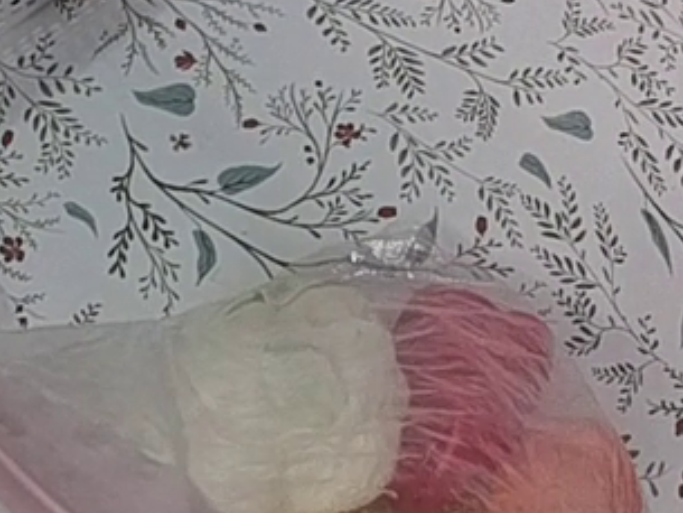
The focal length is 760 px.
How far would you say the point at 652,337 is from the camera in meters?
0.39

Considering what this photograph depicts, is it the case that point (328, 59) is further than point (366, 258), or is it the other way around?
point (328, 59)

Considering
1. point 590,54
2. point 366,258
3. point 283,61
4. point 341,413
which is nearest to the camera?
point 341,413

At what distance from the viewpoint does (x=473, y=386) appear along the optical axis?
30.5 cm

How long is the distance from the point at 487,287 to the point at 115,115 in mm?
212

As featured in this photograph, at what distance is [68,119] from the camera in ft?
1.24

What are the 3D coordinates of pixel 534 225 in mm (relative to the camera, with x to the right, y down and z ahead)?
(103, -15, 399)

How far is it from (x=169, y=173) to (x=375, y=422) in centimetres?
18.4

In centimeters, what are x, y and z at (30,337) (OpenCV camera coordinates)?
(-14.4, 4.0, 33.5)

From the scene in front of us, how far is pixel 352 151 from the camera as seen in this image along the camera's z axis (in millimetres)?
396

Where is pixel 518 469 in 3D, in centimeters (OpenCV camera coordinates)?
(7.2, 8.5, 29.5)

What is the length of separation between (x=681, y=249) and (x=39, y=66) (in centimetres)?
37.4

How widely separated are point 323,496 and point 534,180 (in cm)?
22.3

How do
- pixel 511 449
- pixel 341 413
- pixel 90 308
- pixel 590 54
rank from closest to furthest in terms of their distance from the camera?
pixel 341 413 < pixel 511 449 < pixel 90 308 < pixel 590 54

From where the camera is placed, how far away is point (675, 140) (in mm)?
430

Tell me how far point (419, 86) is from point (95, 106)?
0.582 ft

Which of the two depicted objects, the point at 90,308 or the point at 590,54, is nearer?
the point at 90,308

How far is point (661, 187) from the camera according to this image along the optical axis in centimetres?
41.8

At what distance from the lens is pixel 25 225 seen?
1.174 feet

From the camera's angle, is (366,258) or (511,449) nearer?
(511,449)

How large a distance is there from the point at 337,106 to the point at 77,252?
0.16 m

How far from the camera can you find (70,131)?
377 mm

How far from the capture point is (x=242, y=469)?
252mm
